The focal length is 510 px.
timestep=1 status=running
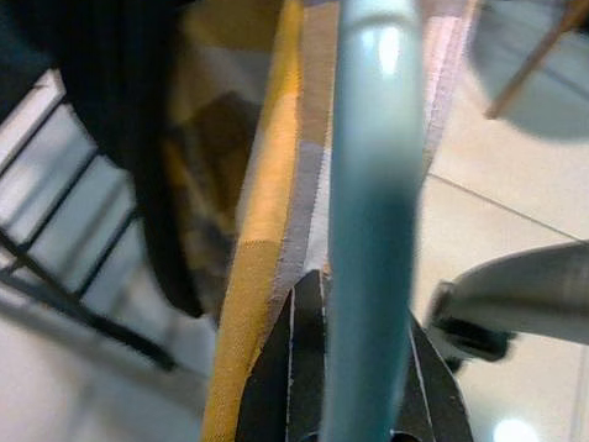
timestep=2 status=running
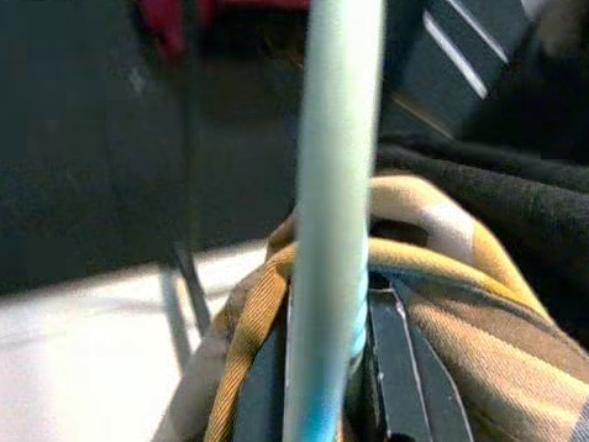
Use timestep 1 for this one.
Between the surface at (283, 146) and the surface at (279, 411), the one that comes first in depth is the surface at (279, 411).
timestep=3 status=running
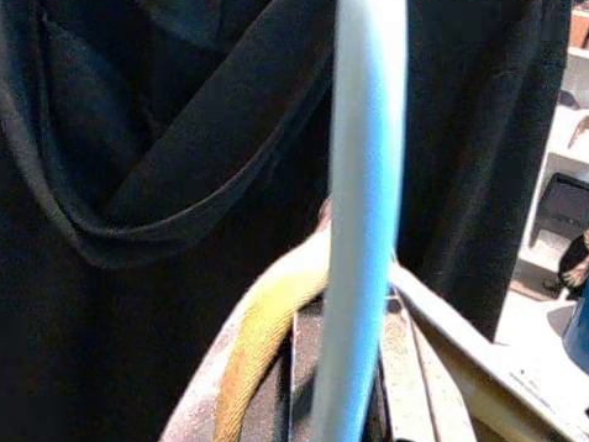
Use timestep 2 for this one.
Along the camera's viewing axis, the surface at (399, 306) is 4 inches out.
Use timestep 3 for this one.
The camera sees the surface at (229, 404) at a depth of 3 inches.
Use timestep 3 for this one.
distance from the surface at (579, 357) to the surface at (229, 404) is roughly 45 inches
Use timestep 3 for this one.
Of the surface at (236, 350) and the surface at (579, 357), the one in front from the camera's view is the surface at (236, 350).
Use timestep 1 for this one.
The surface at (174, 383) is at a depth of 33 inches.
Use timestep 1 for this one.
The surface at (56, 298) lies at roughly 28 inches from the camera.
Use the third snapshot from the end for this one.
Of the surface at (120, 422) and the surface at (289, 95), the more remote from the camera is the surface at (120, 422).
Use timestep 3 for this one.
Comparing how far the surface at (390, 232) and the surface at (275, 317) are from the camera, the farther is the surface at (275, 317).
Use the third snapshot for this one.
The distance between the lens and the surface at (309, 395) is 3 inches.
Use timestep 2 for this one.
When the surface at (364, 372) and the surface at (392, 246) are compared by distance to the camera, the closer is the surface at (364, 372).
